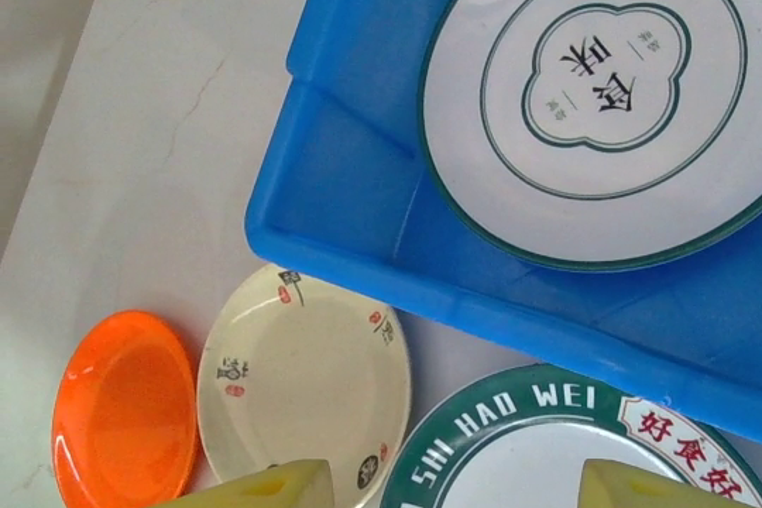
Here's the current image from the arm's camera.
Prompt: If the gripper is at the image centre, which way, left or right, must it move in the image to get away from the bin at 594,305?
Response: Left.

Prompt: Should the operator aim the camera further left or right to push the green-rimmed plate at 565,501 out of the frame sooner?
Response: Left.

